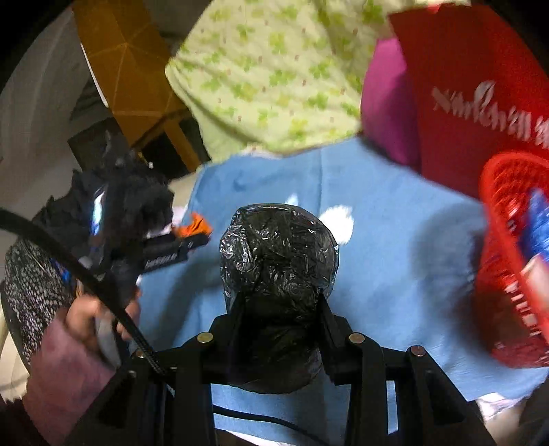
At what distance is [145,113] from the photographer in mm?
841

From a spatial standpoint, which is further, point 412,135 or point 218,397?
point 412,135

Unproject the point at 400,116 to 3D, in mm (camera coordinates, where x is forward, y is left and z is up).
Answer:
(318, -249, 255)

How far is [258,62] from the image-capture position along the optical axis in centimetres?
74.8

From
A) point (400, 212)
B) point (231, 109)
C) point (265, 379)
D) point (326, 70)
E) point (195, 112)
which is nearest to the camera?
point (265, 379)

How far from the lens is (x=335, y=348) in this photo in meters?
0.073

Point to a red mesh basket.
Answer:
(515, 261)

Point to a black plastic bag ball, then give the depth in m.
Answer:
(278, 254), 0.111 m

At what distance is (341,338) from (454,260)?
229mm

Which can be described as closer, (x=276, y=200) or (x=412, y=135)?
(x=412, y=135)

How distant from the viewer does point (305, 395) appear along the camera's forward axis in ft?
0.563

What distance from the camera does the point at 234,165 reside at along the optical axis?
0.741 meters

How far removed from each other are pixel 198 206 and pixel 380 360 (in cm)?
76.9

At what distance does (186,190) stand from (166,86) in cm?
69.9

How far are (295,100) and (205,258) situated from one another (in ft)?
2.693

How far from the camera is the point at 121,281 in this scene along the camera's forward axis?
160mm

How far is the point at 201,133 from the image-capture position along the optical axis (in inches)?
42.01

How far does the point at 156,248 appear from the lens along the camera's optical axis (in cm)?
19.8

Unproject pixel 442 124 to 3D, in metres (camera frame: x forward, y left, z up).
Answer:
(0.205, -0.245, 0.176)
